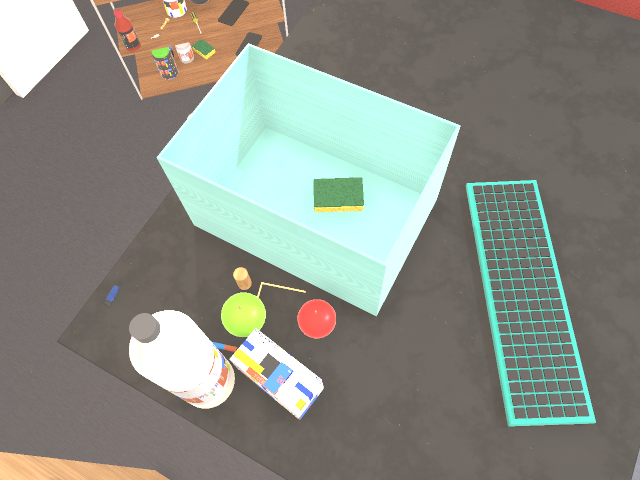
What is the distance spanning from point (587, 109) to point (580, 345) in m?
0.500

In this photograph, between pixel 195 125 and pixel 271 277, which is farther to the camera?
pixel 271 277

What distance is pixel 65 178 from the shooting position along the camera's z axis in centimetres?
213.6

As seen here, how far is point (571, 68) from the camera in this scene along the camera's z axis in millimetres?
1111

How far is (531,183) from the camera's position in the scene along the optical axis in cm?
97.2

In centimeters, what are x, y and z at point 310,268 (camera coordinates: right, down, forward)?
(-1.6, 4.7, 85.3)

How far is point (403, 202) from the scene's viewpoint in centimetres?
98.1

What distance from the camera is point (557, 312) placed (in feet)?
2.831

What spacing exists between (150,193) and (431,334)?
1532 millimetres

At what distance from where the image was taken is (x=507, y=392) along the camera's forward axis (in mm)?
813

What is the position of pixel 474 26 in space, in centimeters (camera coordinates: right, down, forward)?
(34.8, -48.1, 117.5)

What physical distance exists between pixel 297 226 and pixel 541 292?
0.444 meters

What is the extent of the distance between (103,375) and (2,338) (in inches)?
16.14

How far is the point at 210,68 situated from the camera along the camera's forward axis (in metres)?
2.361

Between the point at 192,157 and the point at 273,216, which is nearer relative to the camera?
the point at 273,216

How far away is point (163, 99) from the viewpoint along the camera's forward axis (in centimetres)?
229.9

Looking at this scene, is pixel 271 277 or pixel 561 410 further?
pixel 271 277
